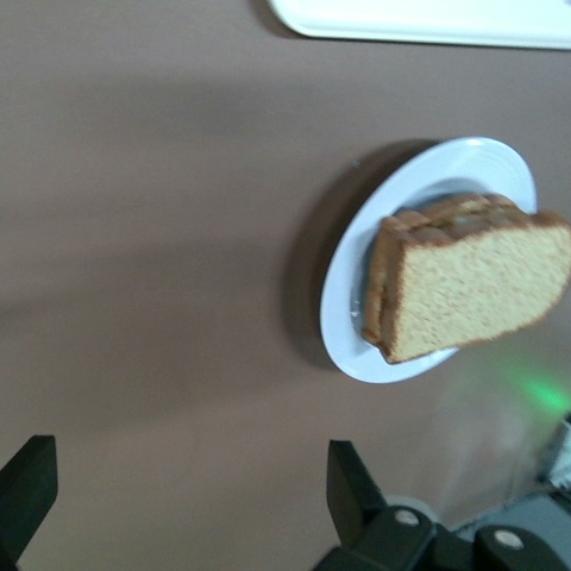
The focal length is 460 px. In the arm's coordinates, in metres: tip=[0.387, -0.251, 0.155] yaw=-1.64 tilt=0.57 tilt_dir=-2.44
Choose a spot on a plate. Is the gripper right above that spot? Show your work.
Plate: at (481, 165)
Spot straight below the gripper: (101, 281)
Gap right in the picture ≈ 0.281 m
Gap up in the picture ≈ 0.051 m
Picture right, in the arm's axes = (cos(yaw), sin(yaw)) = (cos(-1.64), sin(-1.64)) = (-0.069, -0.998)
Picture up, in the arm's axes = (-sin(yaw), cos(yaw)) = (0.998, -0.069)
Move = gap right × picture right + gap up × picture up = 0.281 × (-0.069, -0.998) + 0.051 × (0.998, -0.069) = (0.032, -0.284) m
Goal = tip + move = (0.387, -0.251) + (0.032, -0.284) = (0.419, -0.535) m
Distance to move = √(0.032² + (-0.284)²) = 0.286 m
Lined up (within 0.02 m)? 0.286 ≥ 0.02, so no
